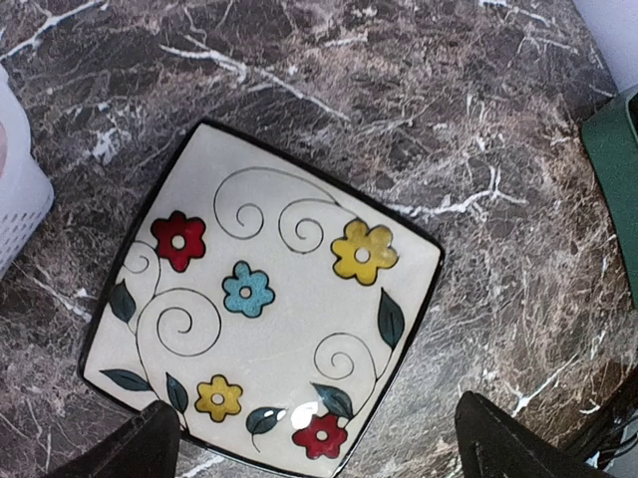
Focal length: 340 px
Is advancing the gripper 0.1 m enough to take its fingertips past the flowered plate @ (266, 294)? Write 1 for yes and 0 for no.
0
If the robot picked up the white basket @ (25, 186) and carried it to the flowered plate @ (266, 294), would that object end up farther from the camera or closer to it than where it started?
farther
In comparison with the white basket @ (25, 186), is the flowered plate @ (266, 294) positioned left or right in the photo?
right
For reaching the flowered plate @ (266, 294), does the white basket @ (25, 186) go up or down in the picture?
down
